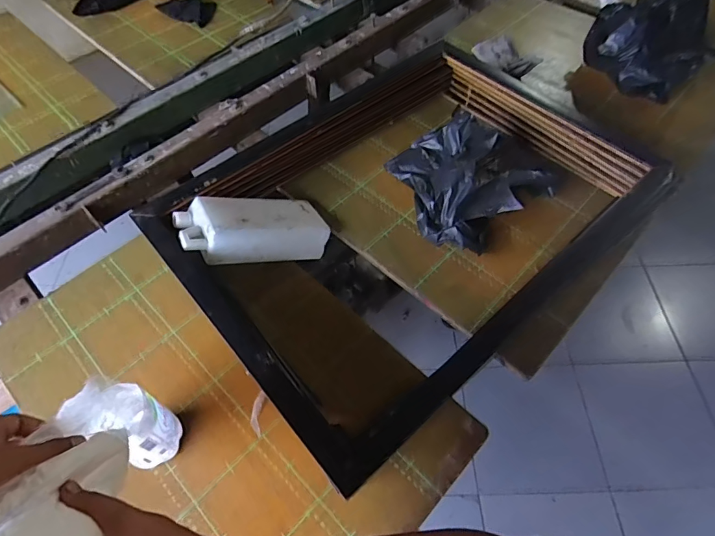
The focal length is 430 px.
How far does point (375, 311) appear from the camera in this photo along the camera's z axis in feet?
4.429

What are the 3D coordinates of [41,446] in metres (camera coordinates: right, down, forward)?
(-0.244, 0.138, 0.331)

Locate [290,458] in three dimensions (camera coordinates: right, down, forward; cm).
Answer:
(-8.0, 22.9, 51.5)

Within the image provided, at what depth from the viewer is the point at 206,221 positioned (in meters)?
0.586

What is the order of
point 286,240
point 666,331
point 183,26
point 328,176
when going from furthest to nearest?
1. point 666,331
2. point 183,26
3. point 328,176
4. point 286,240

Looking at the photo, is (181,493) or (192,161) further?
(192,161)

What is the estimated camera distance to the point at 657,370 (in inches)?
54.98

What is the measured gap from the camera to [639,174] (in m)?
0.636

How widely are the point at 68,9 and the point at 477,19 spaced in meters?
1.046

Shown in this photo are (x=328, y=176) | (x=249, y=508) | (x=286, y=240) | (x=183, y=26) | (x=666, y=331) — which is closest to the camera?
(x=249, y=508)

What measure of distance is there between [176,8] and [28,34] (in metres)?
0.355

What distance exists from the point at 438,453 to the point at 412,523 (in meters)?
0.082

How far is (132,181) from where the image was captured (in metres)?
0.731

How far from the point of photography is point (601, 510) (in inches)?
49.93

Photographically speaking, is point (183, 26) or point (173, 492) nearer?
point (173, 492)

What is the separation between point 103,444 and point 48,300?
39.8 centimetres

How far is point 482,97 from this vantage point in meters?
0.814

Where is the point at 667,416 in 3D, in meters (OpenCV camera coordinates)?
(1.004, 0.480, 1.386)

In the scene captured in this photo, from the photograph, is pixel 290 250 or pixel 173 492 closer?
pixel 173 492

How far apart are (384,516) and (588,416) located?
1.266 m

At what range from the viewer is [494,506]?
1.288m

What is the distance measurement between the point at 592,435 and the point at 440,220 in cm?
123.4

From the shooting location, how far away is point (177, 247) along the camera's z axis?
568 millimetres
